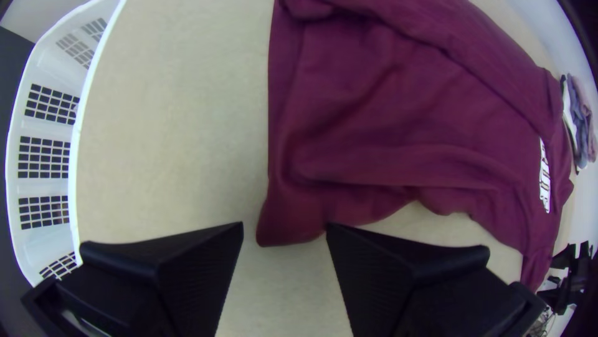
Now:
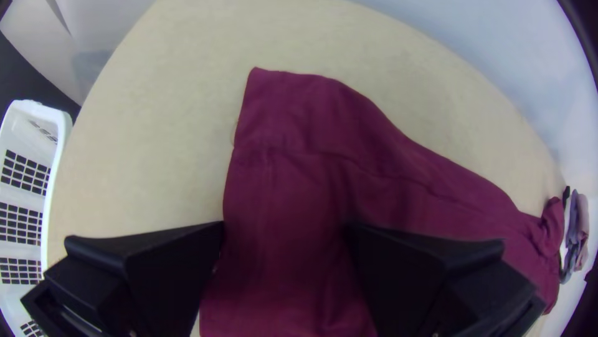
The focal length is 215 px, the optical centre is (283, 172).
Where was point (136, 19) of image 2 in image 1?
out of view
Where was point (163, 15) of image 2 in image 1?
out of view
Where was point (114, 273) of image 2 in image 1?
on the gripper
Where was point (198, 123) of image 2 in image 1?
out of view
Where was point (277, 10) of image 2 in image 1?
out of view
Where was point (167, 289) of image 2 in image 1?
on the gripper
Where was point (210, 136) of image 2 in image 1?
out of view
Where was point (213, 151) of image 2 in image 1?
out of view
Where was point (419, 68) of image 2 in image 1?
out of view
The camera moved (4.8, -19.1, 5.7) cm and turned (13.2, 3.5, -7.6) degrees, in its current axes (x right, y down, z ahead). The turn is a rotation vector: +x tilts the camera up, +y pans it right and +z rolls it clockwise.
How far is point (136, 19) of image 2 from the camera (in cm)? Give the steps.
In image 1: out of view, so can't triangulate
Estimated depth ~ 17.3 cm
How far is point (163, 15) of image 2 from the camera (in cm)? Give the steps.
In image 1: out of view, so can't triangulate
Estimated depth ~ 16.8 cm
